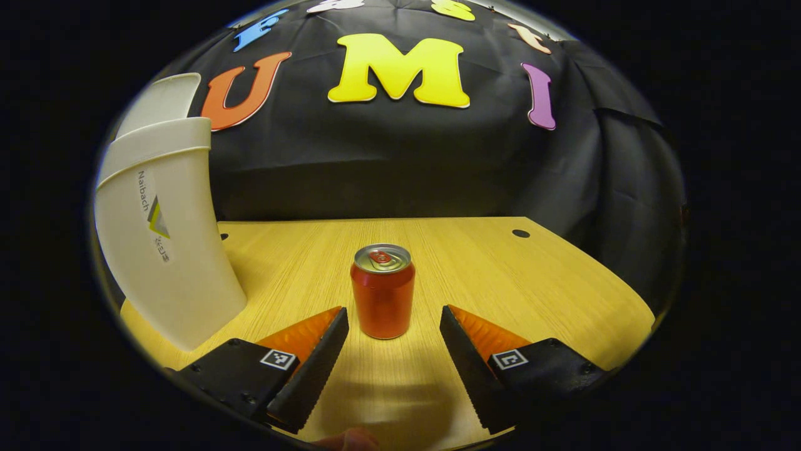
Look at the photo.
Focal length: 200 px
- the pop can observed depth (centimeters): 16.1
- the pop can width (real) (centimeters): 5.5
